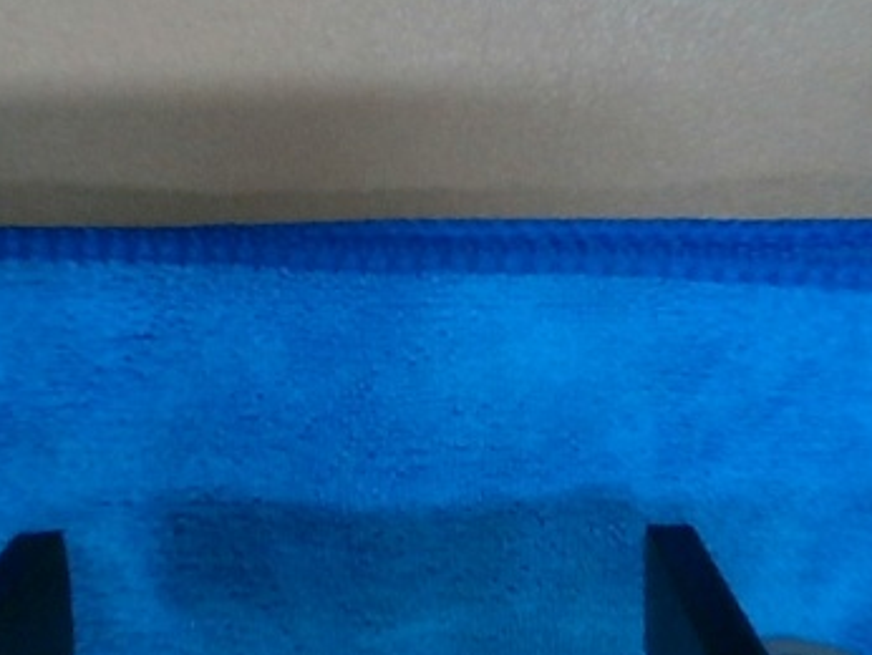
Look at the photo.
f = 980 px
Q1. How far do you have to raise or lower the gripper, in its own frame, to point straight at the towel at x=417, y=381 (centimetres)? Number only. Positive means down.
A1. -3.0

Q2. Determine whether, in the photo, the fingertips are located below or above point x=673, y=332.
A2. below

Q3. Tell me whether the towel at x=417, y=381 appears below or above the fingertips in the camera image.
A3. above

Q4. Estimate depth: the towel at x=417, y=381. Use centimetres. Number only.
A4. 15.6

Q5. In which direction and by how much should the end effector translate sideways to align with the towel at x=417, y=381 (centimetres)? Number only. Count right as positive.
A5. 1.0

